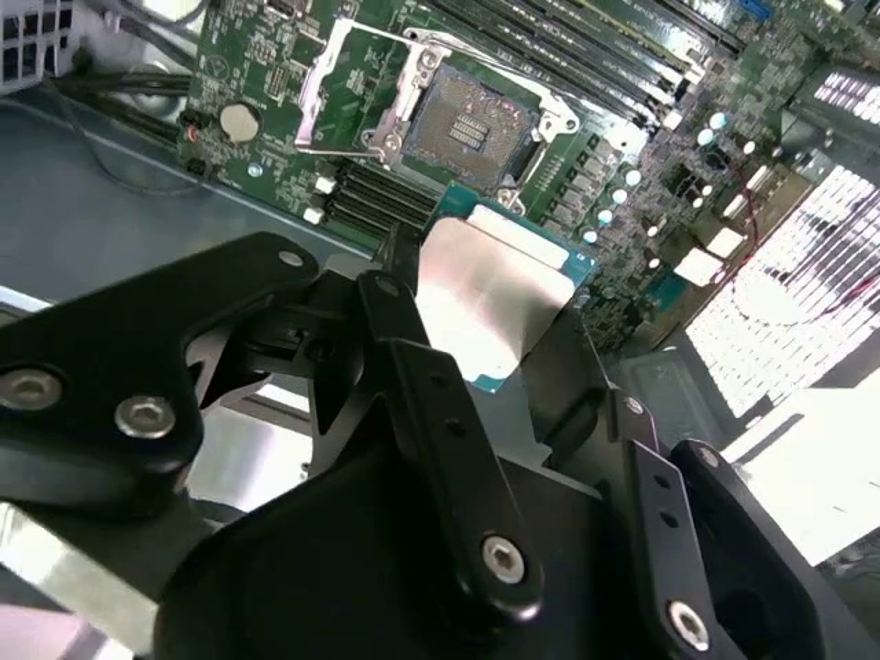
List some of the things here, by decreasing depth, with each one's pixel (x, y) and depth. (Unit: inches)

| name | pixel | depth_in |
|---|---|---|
| black RAM slot | [415, 209] | 12.6 |
| black RAM slot | [381, 208] | 12.6 |
| black RAM slot | [337, 212] | 12.6 |
| black RAM slot | [395, 208] | 12.6 |
| black RAM slot | [367, 208] | 12.5 |
| black RAM slot | [388, 187] | 12.3 |
| green computer motherboard | [640, 135] | 11.5 |
| metal CPU socket | [464, 127] | 11.5 |
| black RAM slot | [633, 77] | 10.9 |
| black RAM slot | [506, 35] | 10.5 |
| black RAM slot | [587, 25] | 10.4 |
| black RAM slot | [455, 18] | 10.3 |

